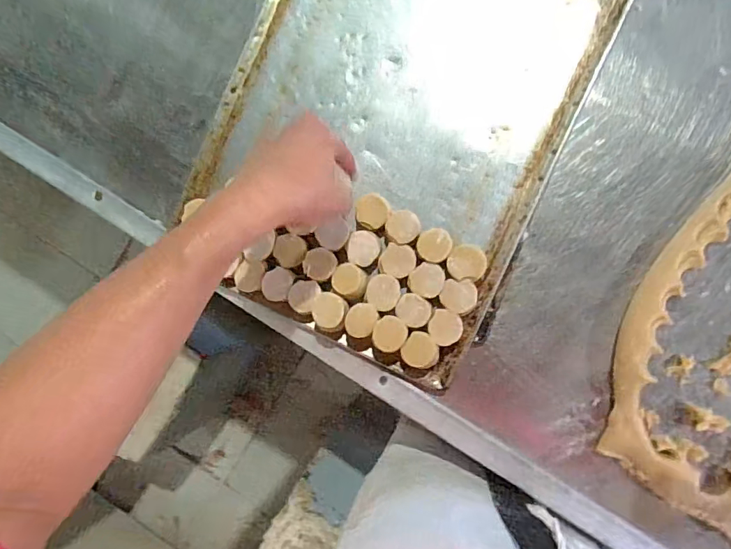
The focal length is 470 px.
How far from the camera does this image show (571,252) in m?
0.45

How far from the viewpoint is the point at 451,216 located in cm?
46.2

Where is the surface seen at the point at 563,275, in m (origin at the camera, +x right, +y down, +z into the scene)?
(0.193, 0.001, 0.454)

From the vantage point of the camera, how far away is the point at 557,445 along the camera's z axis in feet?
1.49

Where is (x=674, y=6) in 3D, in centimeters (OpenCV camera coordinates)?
(29.7, -25.7, 44.5)

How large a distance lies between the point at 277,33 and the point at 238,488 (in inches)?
51.25

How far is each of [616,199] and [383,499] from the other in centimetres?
37.5

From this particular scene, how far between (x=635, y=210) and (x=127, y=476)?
140.2 centimetres

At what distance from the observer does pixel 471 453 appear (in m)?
0.47

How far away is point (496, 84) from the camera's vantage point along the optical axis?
0.46 m

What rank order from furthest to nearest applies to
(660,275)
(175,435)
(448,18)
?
(175,435) > (448,18) > (660,275)

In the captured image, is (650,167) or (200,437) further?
(200,437)

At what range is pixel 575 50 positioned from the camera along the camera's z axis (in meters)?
0.44

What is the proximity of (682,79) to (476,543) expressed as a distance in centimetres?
46.3

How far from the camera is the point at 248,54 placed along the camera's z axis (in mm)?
490

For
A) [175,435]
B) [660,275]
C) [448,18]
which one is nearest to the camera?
[660,275]

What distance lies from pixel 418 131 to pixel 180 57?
0.904ft

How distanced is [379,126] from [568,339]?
28.0 cm

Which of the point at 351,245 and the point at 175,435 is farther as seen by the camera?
the point at 175,435

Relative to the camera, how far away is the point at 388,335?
43.8 cm

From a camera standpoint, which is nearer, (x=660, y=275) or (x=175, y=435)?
(x=660, y=275)

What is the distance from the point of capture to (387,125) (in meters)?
0.47

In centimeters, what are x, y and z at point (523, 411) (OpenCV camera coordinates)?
(15.5, 13.4, 45.8)
